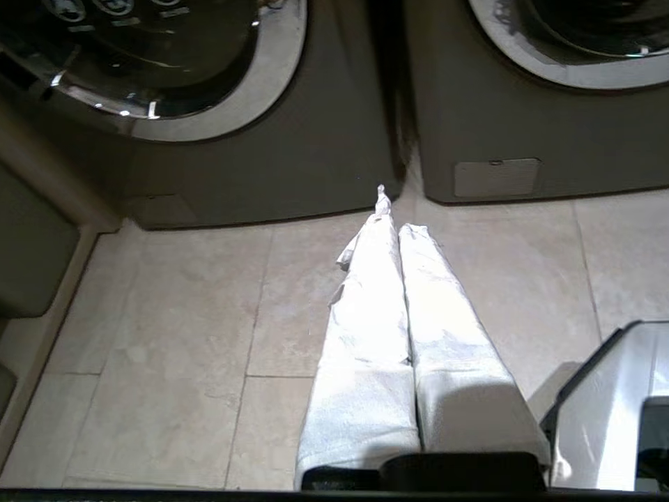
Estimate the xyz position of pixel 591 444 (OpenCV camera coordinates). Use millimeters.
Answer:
(295, 223, 506)

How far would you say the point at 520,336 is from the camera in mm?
839

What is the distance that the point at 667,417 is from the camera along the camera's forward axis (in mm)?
501

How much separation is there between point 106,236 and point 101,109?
1.781 ft

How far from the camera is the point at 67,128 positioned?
86.8 cm

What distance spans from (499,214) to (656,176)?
309mm

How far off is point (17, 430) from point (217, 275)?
1.747 feet

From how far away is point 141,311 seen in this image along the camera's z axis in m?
1.095

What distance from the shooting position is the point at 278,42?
0.678 meters

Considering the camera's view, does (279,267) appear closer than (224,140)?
No

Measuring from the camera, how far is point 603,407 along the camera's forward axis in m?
0.522

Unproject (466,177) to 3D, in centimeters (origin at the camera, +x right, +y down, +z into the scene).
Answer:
(26.9, -15.1, 92.1)

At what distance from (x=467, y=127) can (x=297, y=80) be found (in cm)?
30.7

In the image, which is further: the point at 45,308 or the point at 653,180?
the point at 45,308

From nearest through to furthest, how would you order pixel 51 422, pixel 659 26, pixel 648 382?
pixel 648 382 < pixel 659 26 < pixel 51 422

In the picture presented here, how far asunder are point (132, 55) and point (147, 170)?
0.911 feet

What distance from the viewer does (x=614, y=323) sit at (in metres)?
0.807

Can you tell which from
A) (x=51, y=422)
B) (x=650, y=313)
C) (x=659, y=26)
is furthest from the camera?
(x=51, y=422)

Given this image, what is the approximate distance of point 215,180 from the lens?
95.8 centimetres

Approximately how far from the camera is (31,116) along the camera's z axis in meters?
0.864

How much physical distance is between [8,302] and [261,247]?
56.7 cm

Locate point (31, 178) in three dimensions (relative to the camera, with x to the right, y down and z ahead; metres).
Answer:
(-0.677, -0.163, 1.041)

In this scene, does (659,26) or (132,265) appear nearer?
(659,26)
